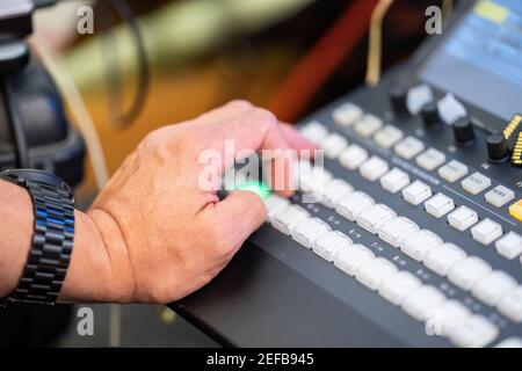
Longest visible extent of the white keycap at (475, 333)? A rough figure will do. Answer: about 2 cm
Quick one: depth of the white keycap at (475, 333)? A rough figure will do. Answer: about 48 cm
